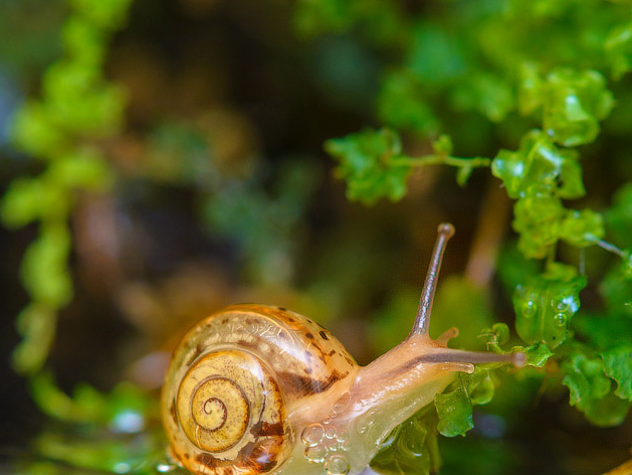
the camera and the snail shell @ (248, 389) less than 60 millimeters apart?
No
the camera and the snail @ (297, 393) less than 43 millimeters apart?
No
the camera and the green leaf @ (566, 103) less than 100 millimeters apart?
Yes
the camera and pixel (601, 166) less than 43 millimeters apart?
No
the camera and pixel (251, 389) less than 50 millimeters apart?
No
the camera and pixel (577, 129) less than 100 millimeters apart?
Yes
